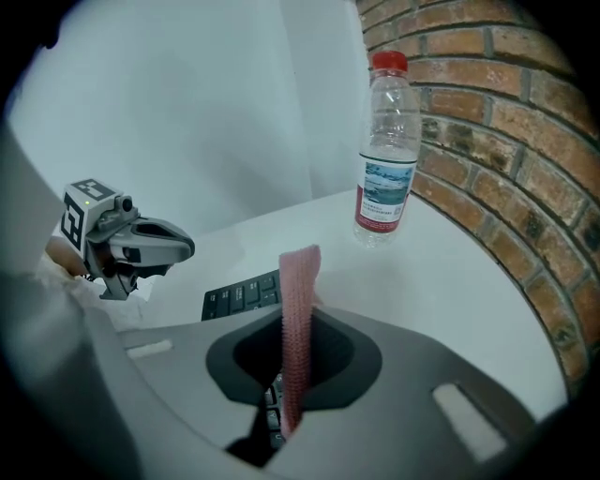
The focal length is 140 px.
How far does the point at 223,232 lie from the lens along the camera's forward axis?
0.954 feet

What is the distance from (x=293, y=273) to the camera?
0.302 ft

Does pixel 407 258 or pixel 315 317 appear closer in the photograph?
pixel 315 317

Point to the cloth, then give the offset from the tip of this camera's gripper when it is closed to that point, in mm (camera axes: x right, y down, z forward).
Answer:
(301, 273), offset (7, -28, -15)

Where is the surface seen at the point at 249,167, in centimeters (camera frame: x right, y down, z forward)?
(-14.2, -19.0, 35.7)

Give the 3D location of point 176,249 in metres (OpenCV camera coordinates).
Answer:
(-0.145, 0.016, 0.134)

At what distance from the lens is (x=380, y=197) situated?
0.139 m

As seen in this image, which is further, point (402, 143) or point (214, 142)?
point (214, 142)

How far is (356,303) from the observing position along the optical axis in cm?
14.6

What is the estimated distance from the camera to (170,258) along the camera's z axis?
130 mm

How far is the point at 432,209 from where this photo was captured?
0.774 ft

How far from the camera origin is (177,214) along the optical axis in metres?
0.367

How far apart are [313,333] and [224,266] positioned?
19.6 centimetres

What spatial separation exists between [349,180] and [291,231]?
31.2 cm

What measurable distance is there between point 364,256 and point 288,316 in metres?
0.149

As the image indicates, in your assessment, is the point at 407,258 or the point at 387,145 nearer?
the point at 387,145

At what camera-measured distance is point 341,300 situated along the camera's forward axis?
0.496 ft
